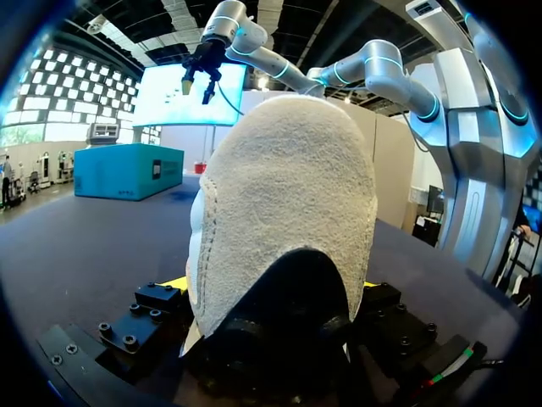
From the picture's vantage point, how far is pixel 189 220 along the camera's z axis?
0.919 feet

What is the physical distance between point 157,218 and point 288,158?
290 millimetres

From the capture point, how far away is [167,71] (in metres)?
1.115

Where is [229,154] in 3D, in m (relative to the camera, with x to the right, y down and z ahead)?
(-0.014, -0.019, 0.062)

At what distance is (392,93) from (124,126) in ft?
12.788

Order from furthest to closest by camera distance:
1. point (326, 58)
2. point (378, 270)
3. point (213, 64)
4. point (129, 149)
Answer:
point (326, 58), point (213, 64), point (129, 149), point (378, 270)

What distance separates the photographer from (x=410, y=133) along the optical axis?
1.997 m

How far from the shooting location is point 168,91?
118.7 centimetres

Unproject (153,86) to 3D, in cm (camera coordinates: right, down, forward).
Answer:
(-108.3, -113.9, 112.3)

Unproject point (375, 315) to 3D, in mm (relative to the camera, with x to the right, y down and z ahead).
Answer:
(45, 46, 56)

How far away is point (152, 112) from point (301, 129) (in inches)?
69.91

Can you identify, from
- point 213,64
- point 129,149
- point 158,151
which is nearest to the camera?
point 129,149

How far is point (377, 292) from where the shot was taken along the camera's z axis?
0.226 feet

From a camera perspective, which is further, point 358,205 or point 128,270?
point 128,270

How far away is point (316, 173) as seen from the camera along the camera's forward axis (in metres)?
0.059

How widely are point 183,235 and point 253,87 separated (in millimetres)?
5552

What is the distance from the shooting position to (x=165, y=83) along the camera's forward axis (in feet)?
3.788

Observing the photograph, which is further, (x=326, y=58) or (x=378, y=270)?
(x=326, y=58)

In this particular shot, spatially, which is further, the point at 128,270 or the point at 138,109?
the point at 138,109

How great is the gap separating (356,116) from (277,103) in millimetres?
2590

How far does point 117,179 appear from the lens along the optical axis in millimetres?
326

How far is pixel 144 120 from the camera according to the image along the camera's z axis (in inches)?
47.09

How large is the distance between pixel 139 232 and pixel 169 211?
115 millimetres
